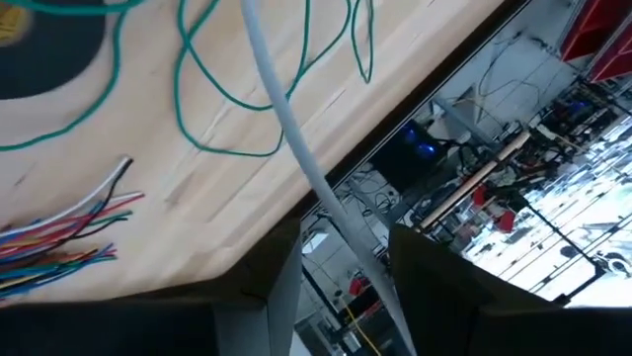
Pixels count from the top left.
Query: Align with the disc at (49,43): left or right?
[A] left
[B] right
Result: A
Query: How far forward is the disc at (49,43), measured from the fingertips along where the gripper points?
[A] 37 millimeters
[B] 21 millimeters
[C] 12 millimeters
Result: A
